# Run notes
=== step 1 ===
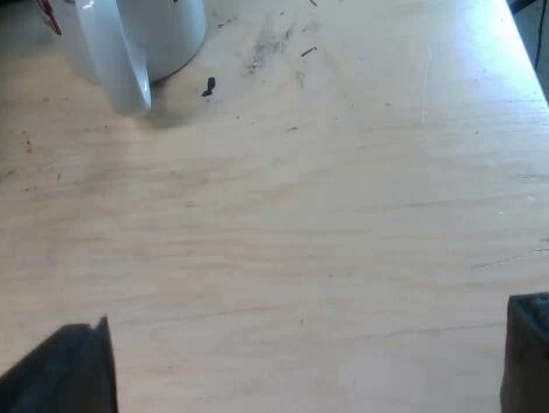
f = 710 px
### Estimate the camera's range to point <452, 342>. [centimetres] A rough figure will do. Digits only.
28

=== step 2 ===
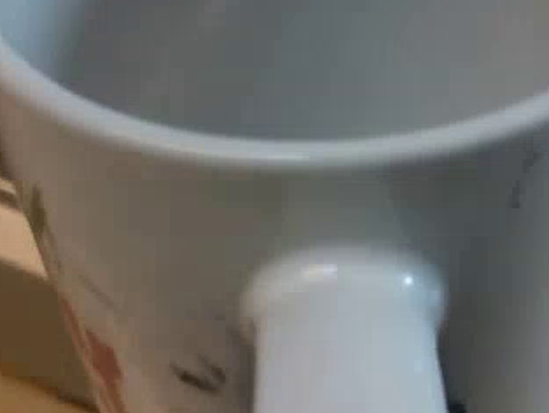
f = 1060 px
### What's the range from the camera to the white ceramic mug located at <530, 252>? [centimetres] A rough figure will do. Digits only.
11

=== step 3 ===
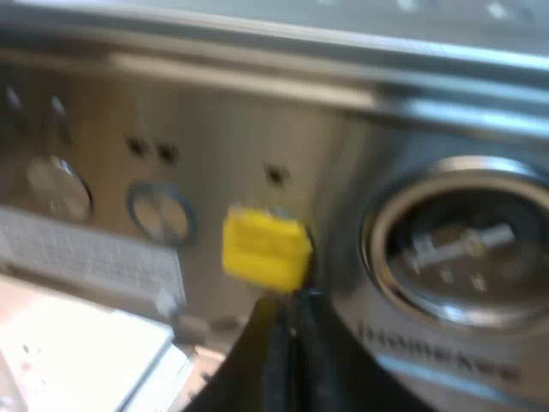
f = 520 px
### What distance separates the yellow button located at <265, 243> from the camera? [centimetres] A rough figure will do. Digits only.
13

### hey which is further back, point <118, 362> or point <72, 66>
point <118, 362>

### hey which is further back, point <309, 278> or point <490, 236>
point <309, 278>

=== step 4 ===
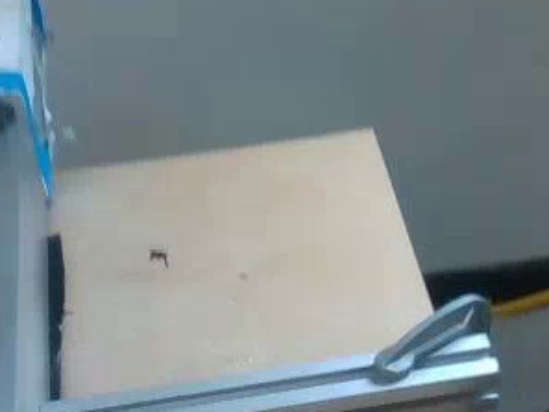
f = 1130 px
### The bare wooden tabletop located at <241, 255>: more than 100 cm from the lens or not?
nope

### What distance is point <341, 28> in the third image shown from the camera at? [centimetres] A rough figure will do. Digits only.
10

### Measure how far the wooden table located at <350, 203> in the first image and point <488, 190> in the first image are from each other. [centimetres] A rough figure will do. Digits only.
6

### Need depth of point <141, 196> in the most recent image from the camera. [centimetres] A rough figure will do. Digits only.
77

